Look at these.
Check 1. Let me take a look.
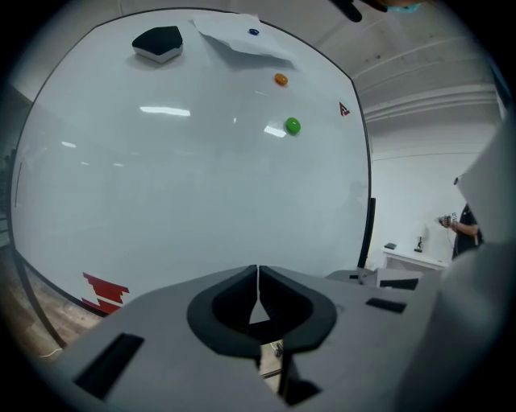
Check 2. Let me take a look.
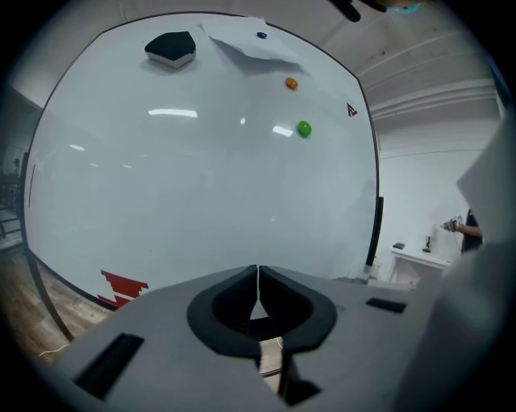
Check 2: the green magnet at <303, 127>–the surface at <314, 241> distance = 223 mm.
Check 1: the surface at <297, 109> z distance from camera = 202 mm.
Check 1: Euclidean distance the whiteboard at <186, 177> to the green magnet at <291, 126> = 190 mm.
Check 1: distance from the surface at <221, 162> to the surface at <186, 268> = 159 mm.
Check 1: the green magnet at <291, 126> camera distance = 187 mm.
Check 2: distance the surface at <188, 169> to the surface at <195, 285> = 146 mm.
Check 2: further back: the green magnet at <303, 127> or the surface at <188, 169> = The green magnet at <303, 127>.
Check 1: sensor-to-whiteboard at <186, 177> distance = 142 mm.
